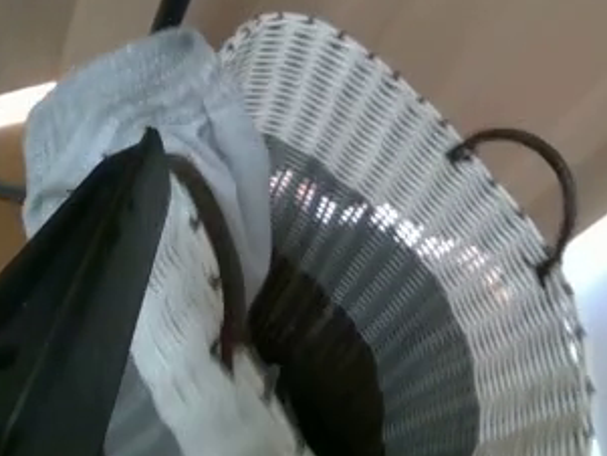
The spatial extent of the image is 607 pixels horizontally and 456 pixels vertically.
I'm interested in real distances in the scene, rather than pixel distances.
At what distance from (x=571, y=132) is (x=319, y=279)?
45.6cm

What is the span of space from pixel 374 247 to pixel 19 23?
0.541m

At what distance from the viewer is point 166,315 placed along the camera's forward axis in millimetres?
459

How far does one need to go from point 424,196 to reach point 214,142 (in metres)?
0.316

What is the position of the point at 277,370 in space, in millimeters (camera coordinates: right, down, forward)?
(-30, 176, 833)

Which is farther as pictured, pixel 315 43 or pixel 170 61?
pixel 315 43

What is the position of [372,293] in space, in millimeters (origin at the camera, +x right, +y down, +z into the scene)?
(84, 78, 789)

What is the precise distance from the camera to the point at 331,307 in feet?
2.742

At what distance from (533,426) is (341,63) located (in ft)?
1.282

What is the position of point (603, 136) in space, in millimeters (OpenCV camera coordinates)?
(461, -140, 961)

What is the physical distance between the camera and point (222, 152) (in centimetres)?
42.6

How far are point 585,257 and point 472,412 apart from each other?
545mm

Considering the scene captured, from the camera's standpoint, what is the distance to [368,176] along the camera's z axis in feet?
2.364

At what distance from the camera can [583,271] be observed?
1068mm

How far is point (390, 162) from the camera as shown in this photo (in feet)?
2.271

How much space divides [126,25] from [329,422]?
562 millimetres

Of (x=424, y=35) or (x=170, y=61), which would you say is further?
(x=424, y=35)

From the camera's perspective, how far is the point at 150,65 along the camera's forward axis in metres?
0.403

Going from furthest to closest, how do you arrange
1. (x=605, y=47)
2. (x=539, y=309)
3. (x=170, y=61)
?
(x=605, y=47) > (x=539, y=309) > (x=170, y=61)

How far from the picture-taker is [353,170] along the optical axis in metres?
0.729

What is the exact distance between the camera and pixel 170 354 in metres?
0.466

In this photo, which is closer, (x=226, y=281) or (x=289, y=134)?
(x=226, y=281)

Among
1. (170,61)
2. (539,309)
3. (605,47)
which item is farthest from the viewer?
(605,47)
